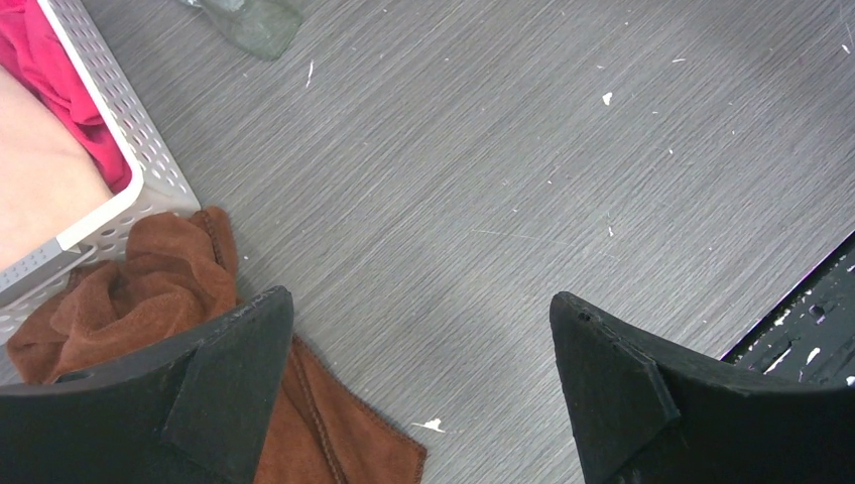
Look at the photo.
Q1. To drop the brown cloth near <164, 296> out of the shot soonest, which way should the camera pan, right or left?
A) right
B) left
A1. A) right

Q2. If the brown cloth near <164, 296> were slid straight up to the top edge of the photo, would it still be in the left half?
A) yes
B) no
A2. A) yes

